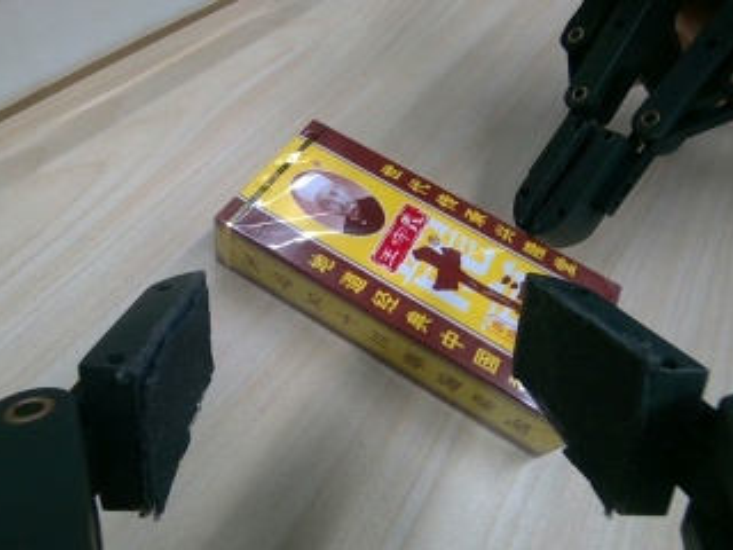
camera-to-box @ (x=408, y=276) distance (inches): 6.0
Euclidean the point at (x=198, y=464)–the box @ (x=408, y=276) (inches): 3.2
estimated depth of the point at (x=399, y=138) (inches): 8.7
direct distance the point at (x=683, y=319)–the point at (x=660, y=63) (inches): 3.8
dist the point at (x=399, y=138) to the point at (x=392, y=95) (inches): 1.1
